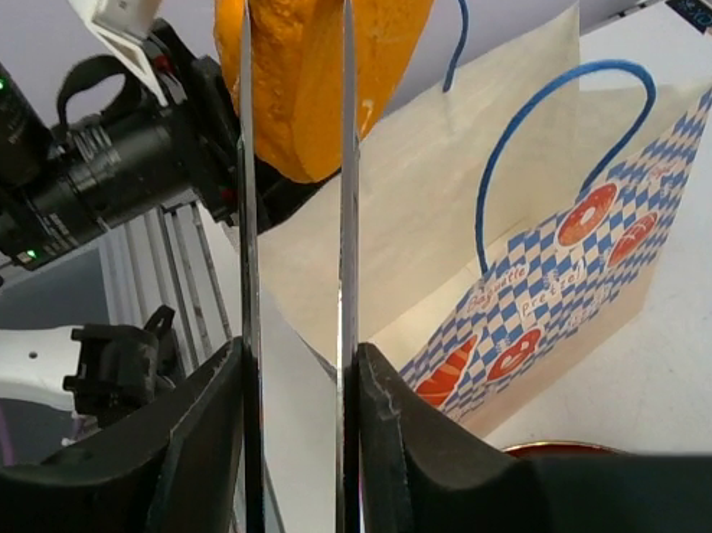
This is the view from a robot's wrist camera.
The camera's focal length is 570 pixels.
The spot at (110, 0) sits 10 in from the camera.
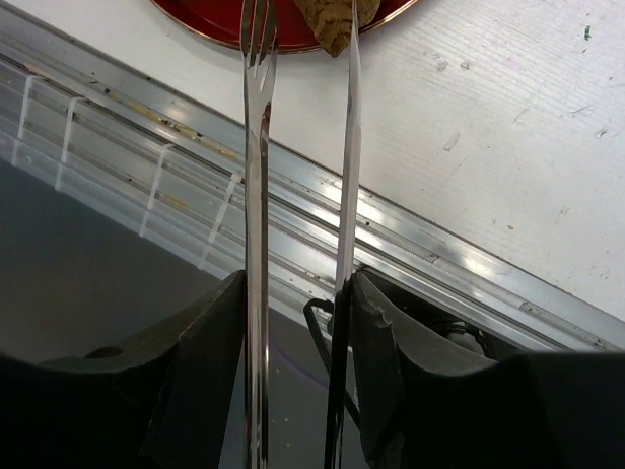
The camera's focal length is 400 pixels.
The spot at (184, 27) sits 12 in from the camera.
